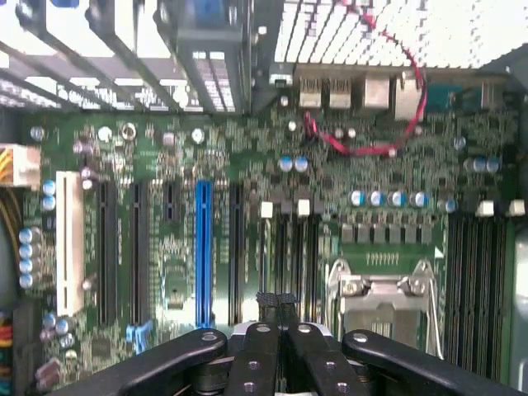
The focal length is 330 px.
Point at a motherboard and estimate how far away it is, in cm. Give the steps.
Location: (173, 218)
Endpoints: (40, 240), (510, 232)
Size in the image = √((510 − 40)² + (240 − 232)²) = 470 px
Actual size ≈ 30.5 cm
Distance from the camera = focal length × actual size / size in the image = 330 × 30.5 / 470 = 21.4 cm
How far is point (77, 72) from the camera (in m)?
0.14
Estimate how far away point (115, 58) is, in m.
0.12
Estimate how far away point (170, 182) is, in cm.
20.0
